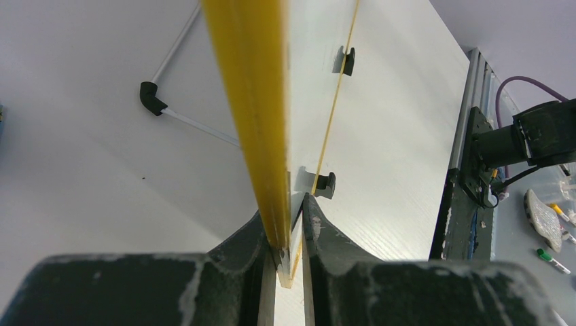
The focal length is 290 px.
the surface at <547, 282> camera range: 54.4cm
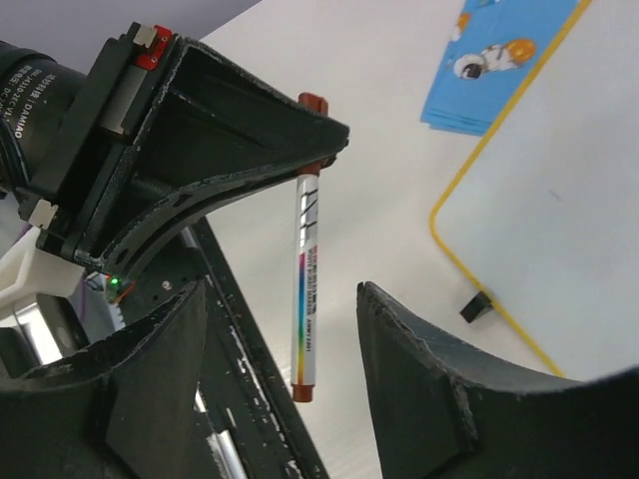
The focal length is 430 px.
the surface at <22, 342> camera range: 15.2cm
